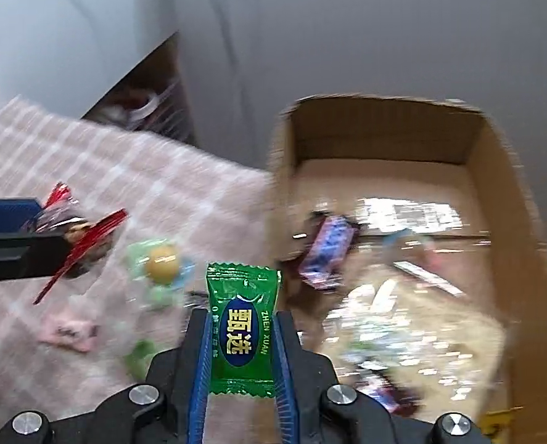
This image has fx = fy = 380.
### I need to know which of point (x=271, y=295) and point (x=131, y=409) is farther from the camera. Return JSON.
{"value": "point (x=271, y=295)"}

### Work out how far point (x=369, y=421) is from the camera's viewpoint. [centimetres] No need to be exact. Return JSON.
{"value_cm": 7}

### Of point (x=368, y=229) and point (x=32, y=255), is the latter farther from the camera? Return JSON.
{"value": false}

